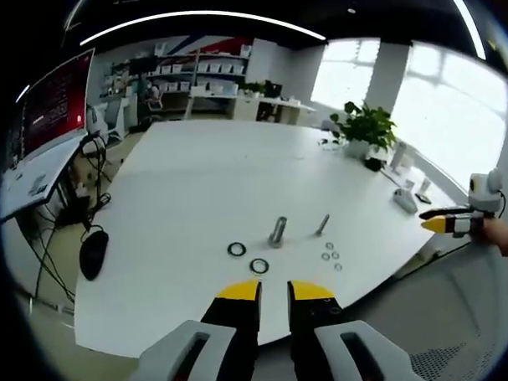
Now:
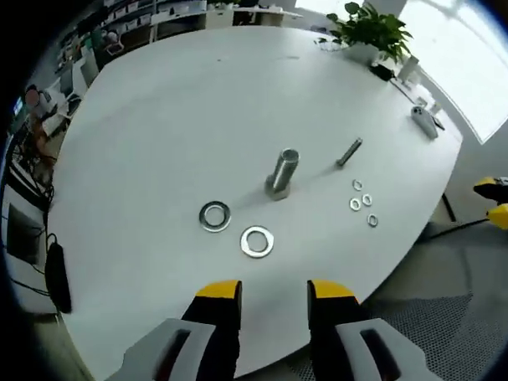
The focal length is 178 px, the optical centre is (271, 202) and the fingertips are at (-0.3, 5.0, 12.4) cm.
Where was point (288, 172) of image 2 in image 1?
[281, 227]
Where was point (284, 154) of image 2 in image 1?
[280, 217]
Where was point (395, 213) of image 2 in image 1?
[359, 264]
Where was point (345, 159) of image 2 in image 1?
[321, 228]
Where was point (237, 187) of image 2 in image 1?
[251, 237]
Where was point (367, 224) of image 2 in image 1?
[334, 269]
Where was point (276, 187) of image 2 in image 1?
[275, 240]
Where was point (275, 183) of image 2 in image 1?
[274, 238]
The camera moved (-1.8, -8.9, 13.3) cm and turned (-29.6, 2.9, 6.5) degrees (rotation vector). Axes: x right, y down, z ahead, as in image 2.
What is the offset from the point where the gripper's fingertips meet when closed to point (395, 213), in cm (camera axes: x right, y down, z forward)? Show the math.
Match in image 1: (359, 264)
Lens distortion: too large to triangulate
Estimated depth: about 23.9 cm
Right of the camera: about 20.3 cm
Down from the camera: about 1.7 cm
From the fingertips = (right, down, depth) - fingertips = (20.3, 1.7, 23.9) - (-0.3, 5.0, 12.4) = (20.6, -3.3, 11.5) cm
Is that point where the fingertips would close? no
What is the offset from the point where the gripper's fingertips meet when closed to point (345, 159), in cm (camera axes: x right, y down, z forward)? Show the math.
Match in image 1: (321, 228)
Lens distortion: too large to triangulate
Estimated depth: about 23.4 cm
Right of the camera: about 10.5 cm
Down from the camera: about -6.2 cm
From the fingertips = (right, down, depth) - fingertips = (10.5, -6.2, 23.4) - (-0.3, 5.0, 12.4) = (10.8, -11.2, 11.0) cm
Is that point where the fingertips would close? no
